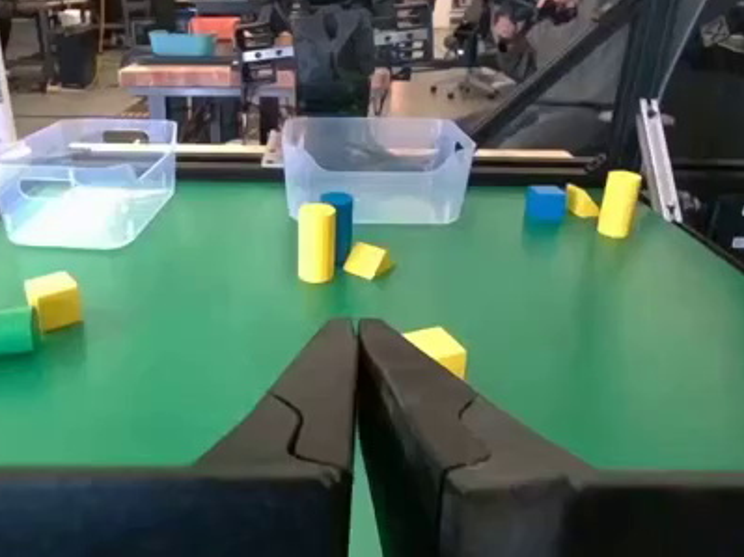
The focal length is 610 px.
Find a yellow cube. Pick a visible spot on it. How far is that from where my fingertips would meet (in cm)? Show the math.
Where the fingertips would meet: pixel (360, 350), depth ≈ 11.0 cm
Yellow cube: pixel (53, 295), depth ≈ 43.9 cm
Forward = object depth − fingertip depth = 43.9 − 11.0 = 32.9 cm
Right of the fingertips ≈ -19.3 cm
Down from the fingertips ≈ 1.8 cm
Total distance = √(forward² + right² + down²) = √(32.9² + (-19.3)² + 1.8²) = 38.2 cm
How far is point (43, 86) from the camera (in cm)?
467.4
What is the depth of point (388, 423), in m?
0.081
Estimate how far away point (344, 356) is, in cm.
8.8
